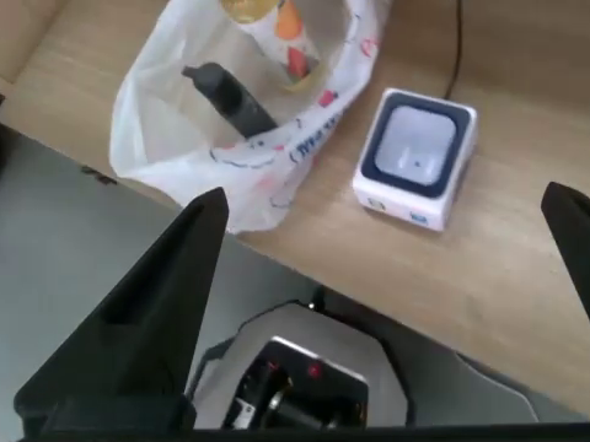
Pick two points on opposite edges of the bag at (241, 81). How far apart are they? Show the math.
True size ≈ 20.7 cm
Edge pixels: (150, 36), (334, 127)
Size in the image = √((334 - 150)² + (127 - 36)²) = 205 px
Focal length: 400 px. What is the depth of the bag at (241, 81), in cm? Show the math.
Depth = focal length · true size / size in the image = 400 · 20.7 / 205 = 40.4 cm
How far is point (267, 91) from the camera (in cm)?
50.3
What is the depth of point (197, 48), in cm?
42.8
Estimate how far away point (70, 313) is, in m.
1.332
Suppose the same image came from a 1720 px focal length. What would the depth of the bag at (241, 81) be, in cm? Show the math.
Depth = focal length · true size / size in the image = 1720 · 20.7 / 205 = 173.7 cm
